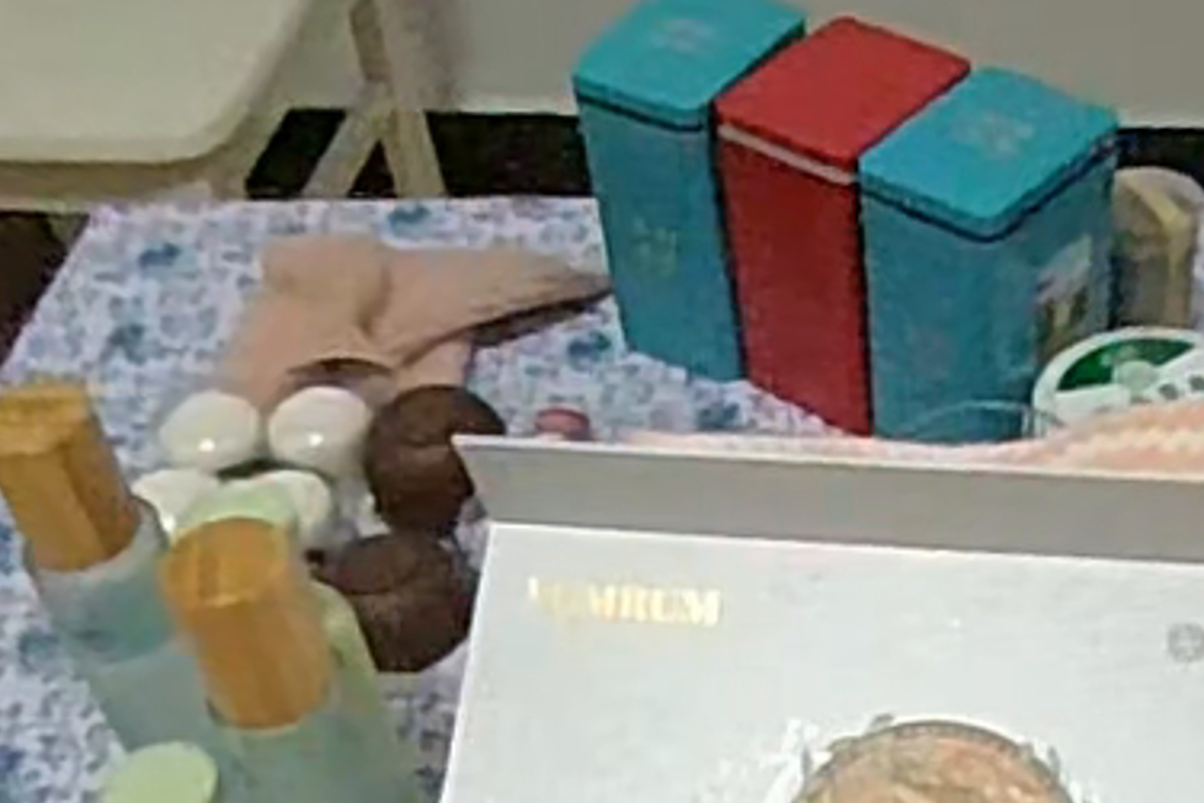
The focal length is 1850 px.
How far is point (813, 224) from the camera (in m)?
0.715
